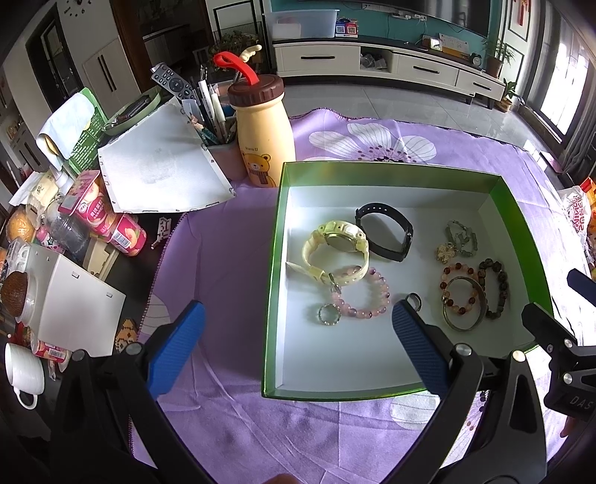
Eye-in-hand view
Prompt: If you stretched a string from the spot at <227, 349> straight to the spot at <384, 317>, how long would it be?
Response: 6 in

Prompt: Are the camera and the spot at <314, 371> separated by more than 4 in?
Response: Yes

Prompt: Camera distance of the spot at <384, 317>?
Response: 8 in

